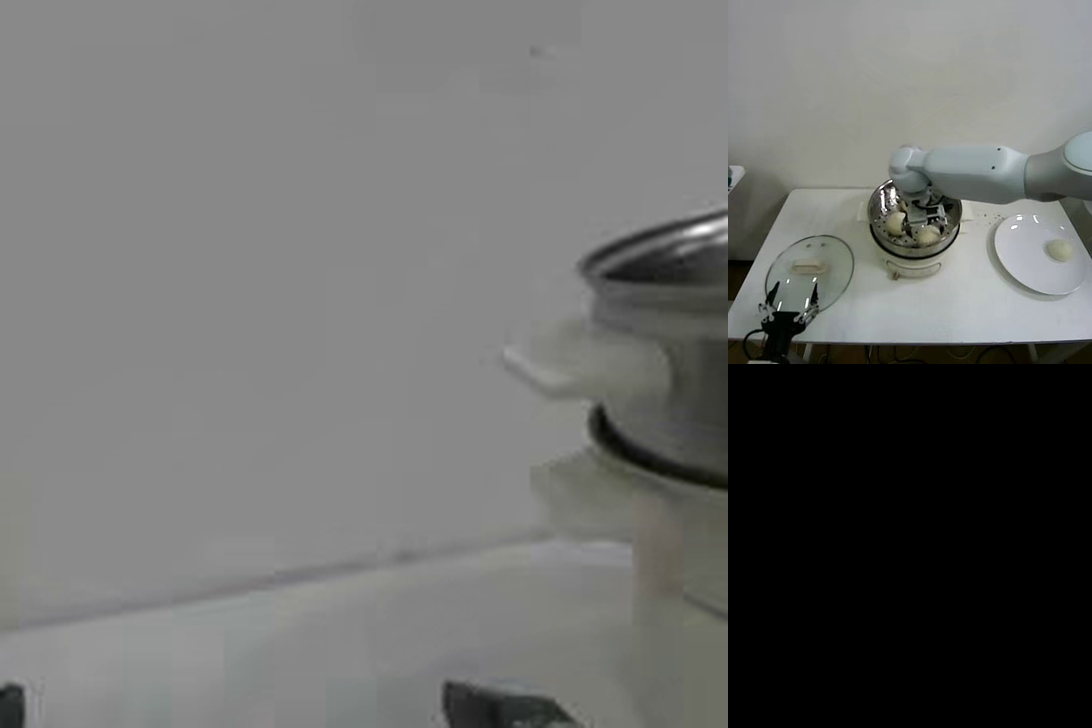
distance the surface at (704, 598) to the surface at (723, 563) = 2.2 cm
the surface at (375, 563) camera range = 77.8 cm
shallower of the surface at (480, 455) and the surface at (704, 598) = The surface at (704, 598)
the surface at (158, 215) depth from viewpoint = 71.8 cm
3D distance between the surface at (537, 138) and the surface at (158, 215) = 25.5 cm
further back: the surface at (723, 563) or the surface at (190, 365) = The surface at (190, 365)
